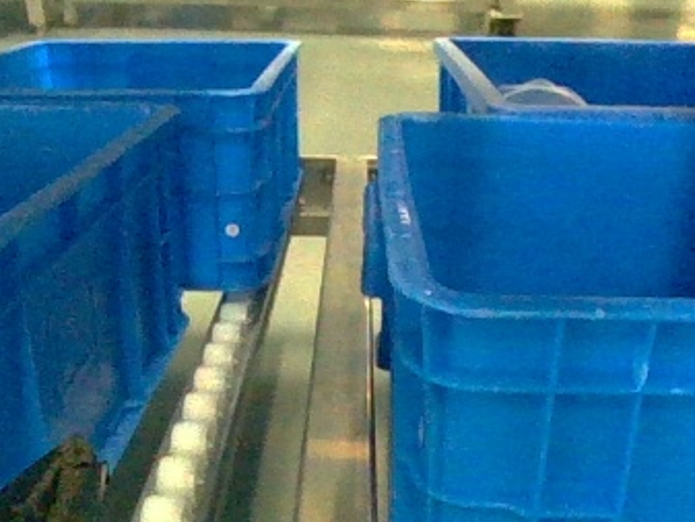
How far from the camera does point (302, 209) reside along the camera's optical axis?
3.489ft

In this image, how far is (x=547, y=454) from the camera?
0.890 ft

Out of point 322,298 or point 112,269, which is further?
point 322,298

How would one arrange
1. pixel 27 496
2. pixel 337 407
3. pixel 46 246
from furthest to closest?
1. pixel 337 407
2. pixel 46 246
3. pixel 27 496

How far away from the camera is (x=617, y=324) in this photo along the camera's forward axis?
25.3cm

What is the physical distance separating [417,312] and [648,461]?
93mm

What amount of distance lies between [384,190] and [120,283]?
0.19m

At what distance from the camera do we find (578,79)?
1013mm

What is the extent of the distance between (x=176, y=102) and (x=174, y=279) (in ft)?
0.43

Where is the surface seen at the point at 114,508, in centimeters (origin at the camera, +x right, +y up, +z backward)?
(-13.5, -14.4, -47.9)

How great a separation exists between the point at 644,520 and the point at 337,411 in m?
0.33

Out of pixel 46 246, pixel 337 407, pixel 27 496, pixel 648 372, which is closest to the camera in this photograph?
pixel 27 496

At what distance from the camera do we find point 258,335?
2.156 ft

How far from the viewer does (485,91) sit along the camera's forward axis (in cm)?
63.7

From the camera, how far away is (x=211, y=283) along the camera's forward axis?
671mm

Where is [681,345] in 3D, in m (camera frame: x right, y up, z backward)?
(0.104, -0.026, -0.255)

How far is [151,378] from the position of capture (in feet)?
1.72

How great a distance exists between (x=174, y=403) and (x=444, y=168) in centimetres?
24.9

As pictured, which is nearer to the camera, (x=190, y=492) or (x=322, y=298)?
(x=190, y=492)

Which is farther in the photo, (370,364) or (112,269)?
(370,364)

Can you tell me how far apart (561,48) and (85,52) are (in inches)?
22.44

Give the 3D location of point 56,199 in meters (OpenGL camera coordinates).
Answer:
(-0.128, 0.027, -0.373)

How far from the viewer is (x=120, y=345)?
48.9 cm
